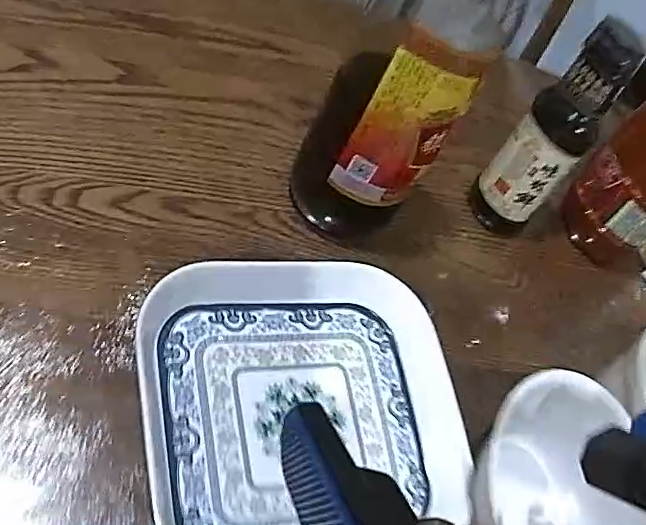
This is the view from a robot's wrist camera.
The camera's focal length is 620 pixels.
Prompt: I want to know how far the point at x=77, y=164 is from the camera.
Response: 30.3 cm

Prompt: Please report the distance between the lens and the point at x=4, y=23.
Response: 34.4 cm

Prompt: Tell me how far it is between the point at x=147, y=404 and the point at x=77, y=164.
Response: 14.0 cm

